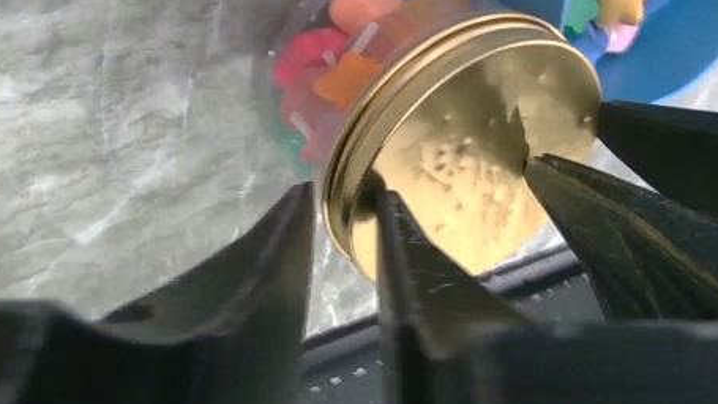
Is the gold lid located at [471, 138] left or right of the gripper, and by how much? Right 3.2cm
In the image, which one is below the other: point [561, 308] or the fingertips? Point [561, 308]
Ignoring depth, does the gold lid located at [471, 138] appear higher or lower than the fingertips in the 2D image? Higher
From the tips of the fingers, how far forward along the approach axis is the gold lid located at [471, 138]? 1.5cm
